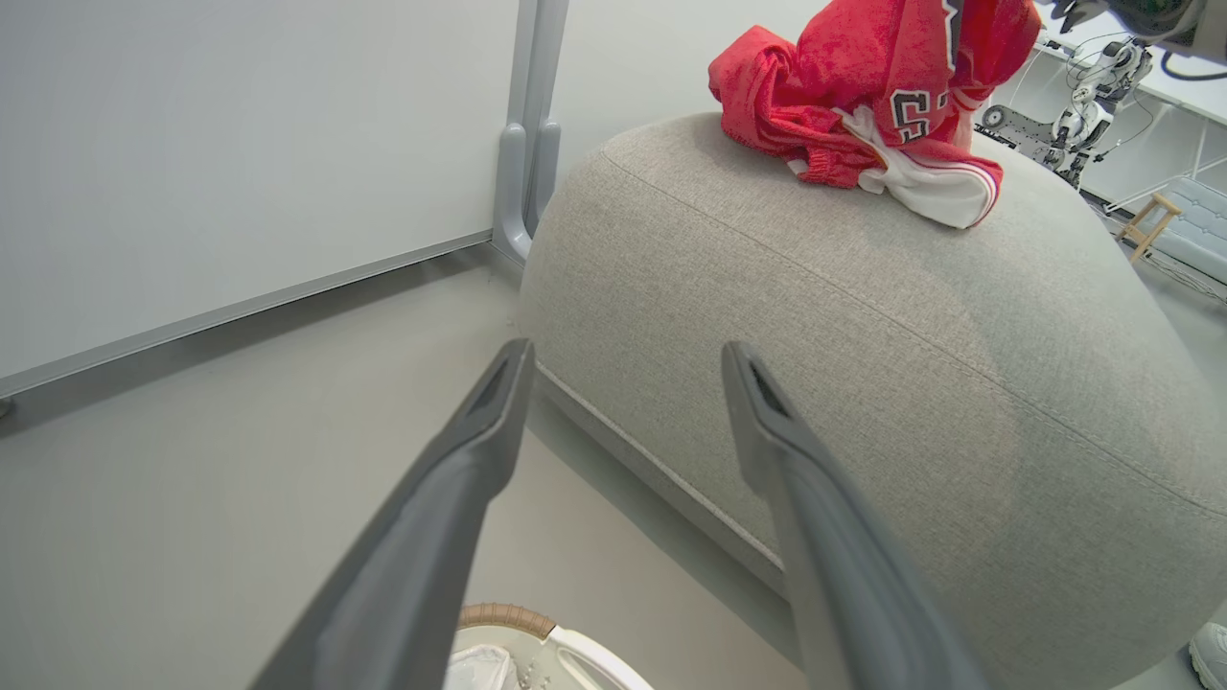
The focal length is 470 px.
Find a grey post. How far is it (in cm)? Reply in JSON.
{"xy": [527, 144], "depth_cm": 67.8}
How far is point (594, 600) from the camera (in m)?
0.432
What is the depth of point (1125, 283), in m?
0.383
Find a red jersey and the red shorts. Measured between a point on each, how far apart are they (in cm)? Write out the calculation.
Red jersey: at (911, 57), depth ≈ 28.7 cm
Red shorts: at (767, 87), depth ≈ 32.5 cm
Offset across the image ≈ 8.0 cm
Depth offset = 32.5 - 28.7 = 3.8 cm
Straight-line distance = √(offset across the image² + depth offset²) = √(8.0² + 3.8²) = 8.9 cm
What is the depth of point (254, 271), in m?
0.482
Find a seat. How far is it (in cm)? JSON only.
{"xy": [863, 383], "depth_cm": 29.5}
